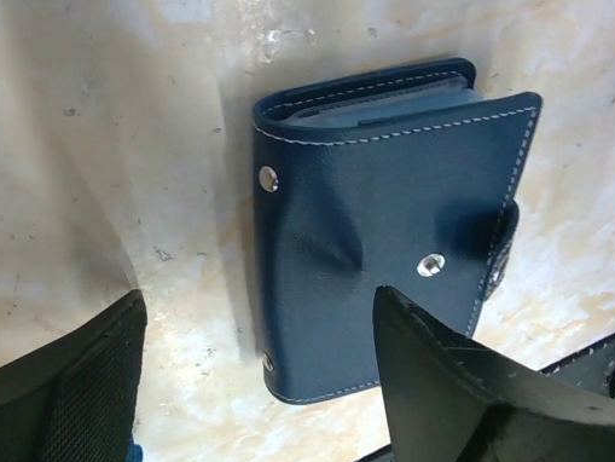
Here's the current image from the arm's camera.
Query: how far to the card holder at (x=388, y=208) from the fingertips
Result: 4.3 centimeters in a straight line.
